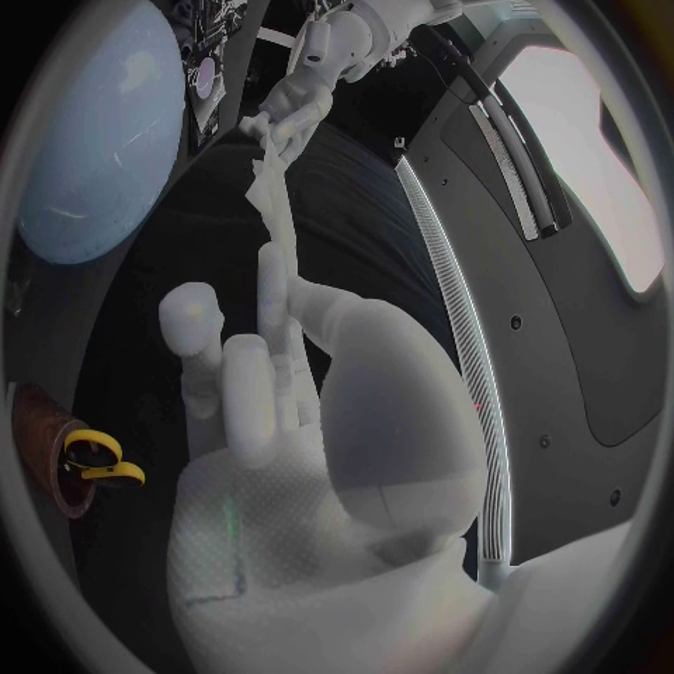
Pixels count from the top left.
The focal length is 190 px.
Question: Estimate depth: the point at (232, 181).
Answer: 76.9 centimetres

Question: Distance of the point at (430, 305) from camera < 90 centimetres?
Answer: no

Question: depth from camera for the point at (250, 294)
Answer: 63.1 centimetres

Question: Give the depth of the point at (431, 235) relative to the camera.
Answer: 165.1 centimetres

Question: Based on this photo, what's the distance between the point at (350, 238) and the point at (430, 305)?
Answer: 73.3 centimetres

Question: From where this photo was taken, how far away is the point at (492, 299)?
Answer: 106.1 centimetres

